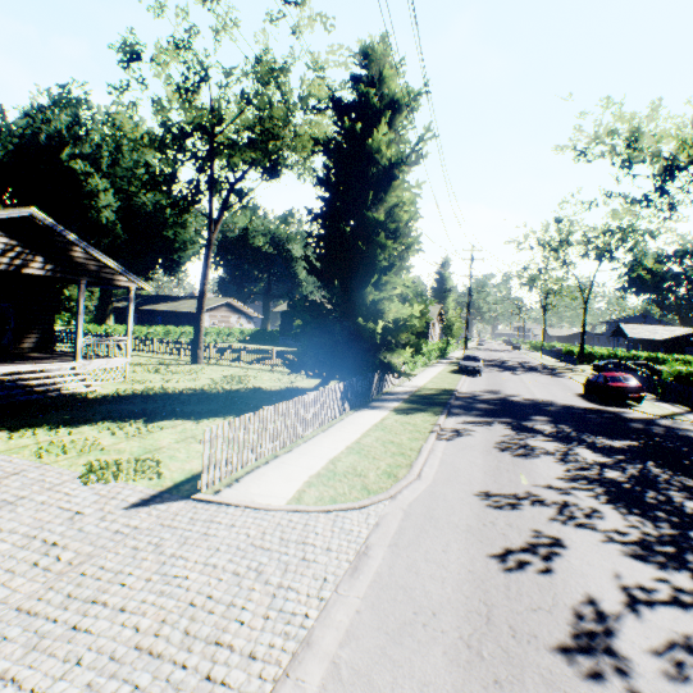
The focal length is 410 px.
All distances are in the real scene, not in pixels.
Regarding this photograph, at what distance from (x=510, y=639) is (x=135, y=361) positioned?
27.5 metres

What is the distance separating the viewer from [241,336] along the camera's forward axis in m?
54.4

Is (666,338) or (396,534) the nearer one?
(396,534)

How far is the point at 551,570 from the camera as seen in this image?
6.08m

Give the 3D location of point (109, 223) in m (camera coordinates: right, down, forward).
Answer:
(-24.52, -12.81, 42.94)

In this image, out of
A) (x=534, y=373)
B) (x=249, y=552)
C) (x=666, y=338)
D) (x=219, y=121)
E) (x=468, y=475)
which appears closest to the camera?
(x=249, y=552)

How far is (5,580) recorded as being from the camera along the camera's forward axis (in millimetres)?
5263

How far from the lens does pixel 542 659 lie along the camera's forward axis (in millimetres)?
4420

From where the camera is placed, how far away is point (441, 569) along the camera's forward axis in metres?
5.96

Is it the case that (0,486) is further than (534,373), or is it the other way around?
(534,373)

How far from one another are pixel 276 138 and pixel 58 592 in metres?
26.4

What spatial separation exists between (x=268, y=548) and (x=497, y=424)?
11.8 metres

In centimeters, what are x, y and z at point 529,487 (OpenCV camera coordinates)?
(422, 323, 939)

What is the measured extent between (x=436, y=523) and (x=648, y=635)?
3.20 m

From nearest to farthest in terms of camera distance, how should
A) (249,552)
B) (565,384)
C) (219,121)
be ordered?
(249,552), (219,121), (565,384)

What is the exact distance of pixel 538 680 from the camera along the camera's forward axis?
13.6ft

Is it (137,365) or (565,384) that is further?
(565,384)

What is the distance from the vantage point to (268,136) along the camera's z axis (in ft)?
86.1

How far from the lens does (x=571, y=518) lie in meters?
7.91

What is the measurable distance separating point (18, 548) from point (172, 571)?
2330 mm

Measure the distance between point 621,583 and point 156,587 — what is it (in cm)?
632

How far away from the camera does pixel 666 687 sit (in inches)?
163

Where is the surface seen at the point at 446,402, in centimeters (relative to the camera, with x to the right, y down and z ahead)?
(468, 261, 1905)
